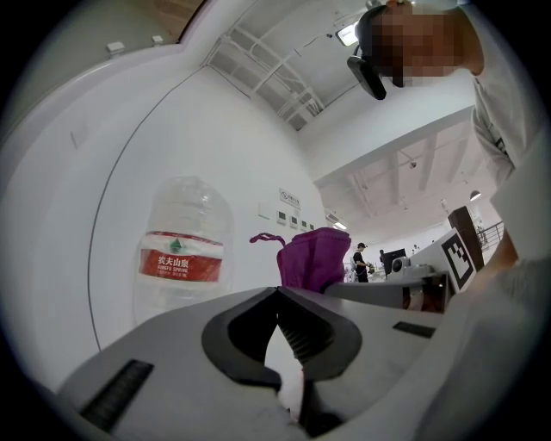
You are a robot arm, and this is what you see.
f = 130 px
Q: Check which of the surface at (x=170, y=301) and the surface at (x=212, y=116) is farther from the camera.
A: I'd go with the surface at (x=212, y=116).
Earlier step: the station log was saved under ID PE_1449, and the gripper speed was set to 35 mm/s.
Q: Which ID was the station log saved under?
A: PE_1449
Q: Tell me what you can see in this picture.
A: Your dark gripper jaws are in front, with a large clear plastic bottle on the left, a purple fabric item in the middle, and a person wearing a headset leaning in at the upper right.
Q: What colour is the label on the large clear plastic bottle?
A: The label is mainly red, with a white section at the top.
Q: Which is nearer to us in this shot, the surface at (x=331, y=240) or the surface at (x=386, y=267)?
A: The surface at (x=331, y=240).
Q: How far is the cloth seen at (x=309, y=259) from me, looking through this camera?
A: Around 0.122 m.
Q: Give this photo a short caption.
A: A gripper's view of a big clear bottle and a bunched-up fabric item in a bright white room.
